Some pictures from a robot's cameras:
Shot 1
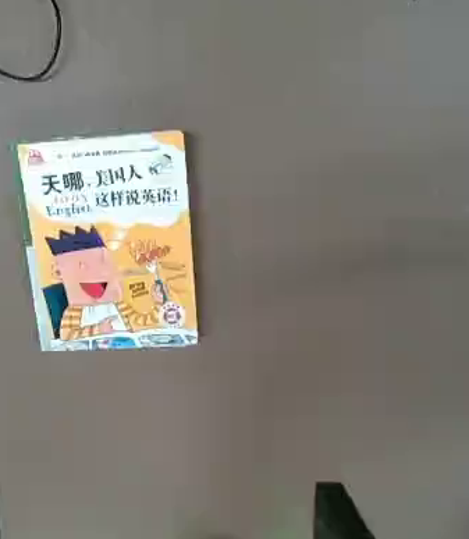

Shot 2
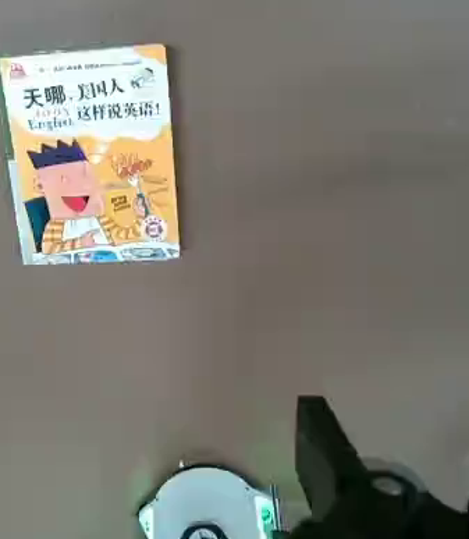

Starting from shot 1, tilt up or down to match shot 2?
down
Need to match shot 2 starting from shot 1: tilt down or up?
down
